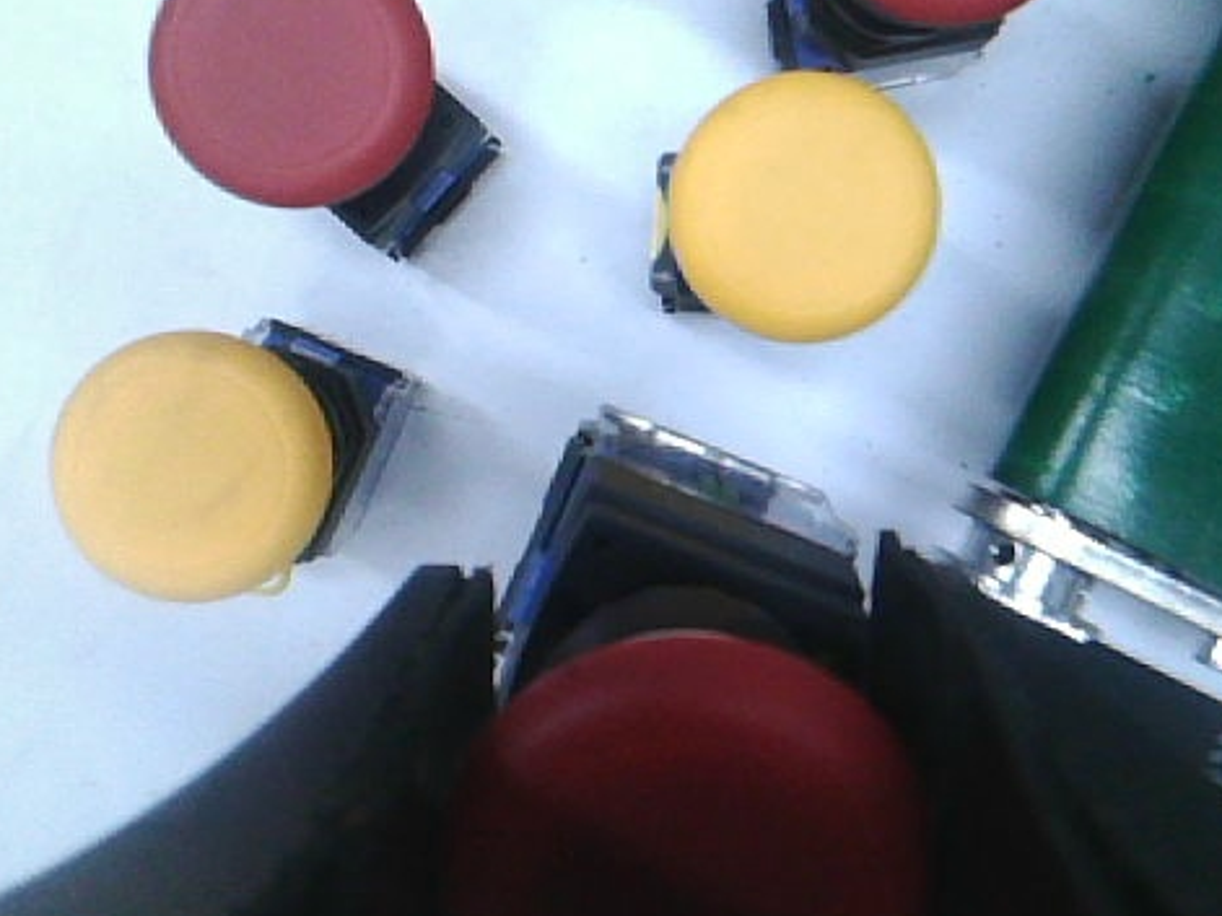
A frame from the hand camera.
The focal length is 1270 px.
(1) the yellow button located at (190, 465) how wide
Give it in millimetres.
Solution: 37
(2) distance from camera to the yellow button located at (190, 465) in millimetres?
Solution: 175
